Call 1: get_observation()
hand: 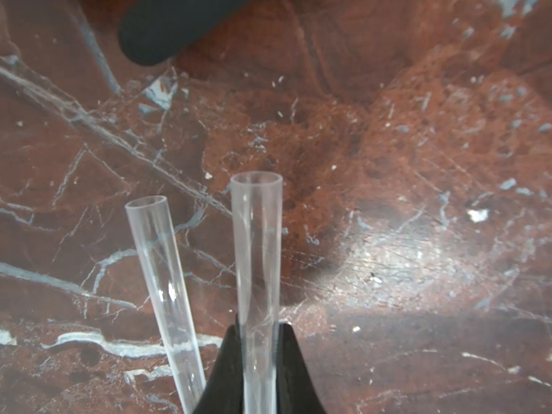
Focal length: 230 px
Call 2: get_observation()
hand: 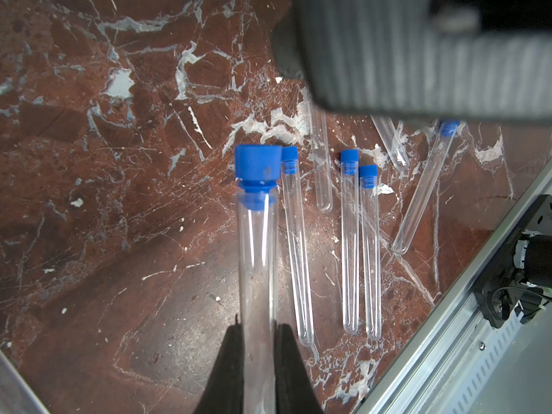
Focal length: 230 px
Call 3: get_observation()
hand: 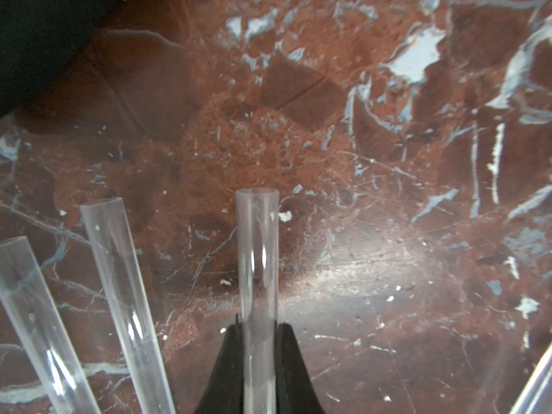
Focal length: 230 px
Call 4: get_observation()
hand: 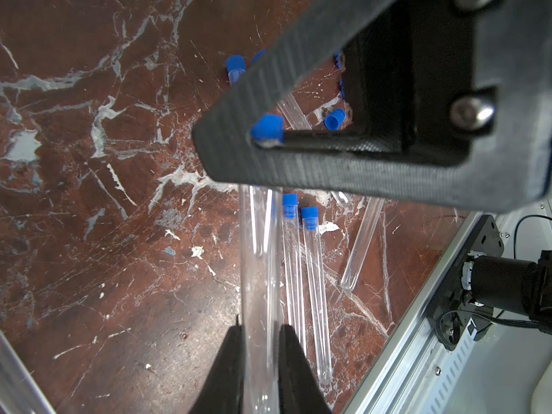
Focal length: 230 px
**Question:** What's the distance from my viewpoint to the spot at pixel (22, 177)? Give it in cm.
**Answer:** 13.2cm

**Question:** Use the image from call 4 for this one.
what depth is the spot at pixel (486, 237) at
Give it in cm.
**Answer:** 37.7cm

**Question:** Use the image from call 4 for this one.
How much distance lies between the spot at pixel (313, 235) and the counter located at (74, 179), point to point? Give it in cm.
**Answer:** 19.6cm

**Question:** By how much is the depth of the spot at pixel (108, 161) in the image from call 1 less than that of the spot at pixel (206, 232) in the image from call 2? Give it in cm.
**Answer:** 8.2cm

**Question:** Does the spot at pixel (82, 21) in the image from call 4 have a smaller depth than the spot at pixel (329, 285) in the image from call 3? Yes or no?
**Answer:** No

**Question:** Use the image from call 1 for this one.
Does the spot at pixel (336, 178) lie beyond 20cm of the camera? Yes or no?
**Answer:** No

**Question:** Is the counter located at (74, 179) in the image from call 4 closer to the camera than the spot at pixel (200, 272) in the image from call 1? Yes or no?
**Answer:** No

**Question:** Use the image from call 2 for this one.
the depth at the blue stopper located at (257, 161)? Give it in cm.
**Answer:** 7.3cm

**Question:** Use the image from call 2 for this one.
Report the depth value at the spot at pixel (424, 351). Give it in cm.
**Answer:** 27.8cm

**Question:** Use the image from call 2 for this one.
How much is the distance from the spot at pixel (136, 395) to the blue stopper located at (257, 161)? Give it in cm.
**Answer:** 18.5cm

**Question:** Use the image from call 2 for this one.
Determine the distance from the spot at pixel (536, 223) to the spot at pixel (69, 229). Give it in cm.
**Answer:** 54.1cm

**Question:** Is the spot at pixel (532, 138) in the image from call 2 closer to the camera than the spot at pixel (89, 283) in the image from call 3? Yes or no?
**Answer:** No

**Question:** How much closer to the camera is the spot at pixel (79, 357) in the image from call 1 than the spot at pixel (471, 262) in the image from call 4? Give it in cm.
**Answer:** 20.9cm

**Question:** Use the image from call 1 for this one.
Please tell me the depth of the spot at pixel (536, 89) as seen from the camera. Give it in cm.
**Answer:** 7.6cm

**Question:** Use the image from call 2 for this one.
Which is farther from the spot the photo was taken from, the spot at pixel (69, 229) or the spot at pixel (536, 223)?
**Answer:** The spot at pixel (536, 223)

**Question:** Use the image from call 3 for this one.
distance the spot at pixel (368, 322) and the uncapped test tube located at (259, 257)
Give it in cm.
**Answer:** 6.4cm

